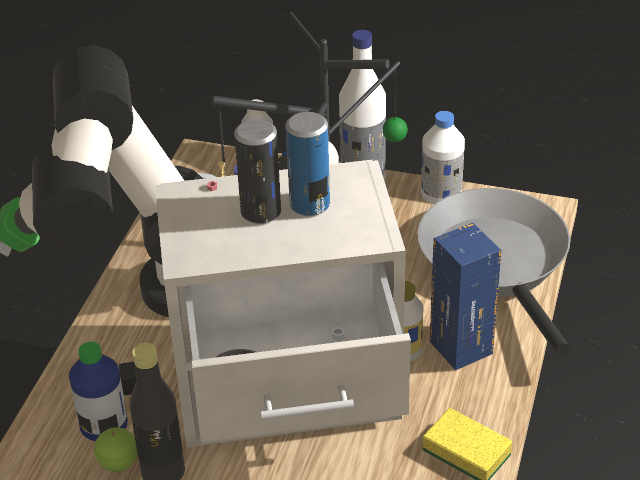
* **farthest of the can seen at x=258, y=171 and pixel x=543, y=218:** pixel x=543, y=218
* **the bottle seen at x=442, y=159 depth value (metres):** 2.2
* **pixel x=104, y=422 distance from viewpoint (metres):** 1.9
* **point-to-point distance the can seen at x=258, y=171–the box seen at x=464, y=295 (metres):** 0.4
* **more distant of the box seen at x=464, y=295 / pixel x=145, y=93:** pixel x=145, y=93
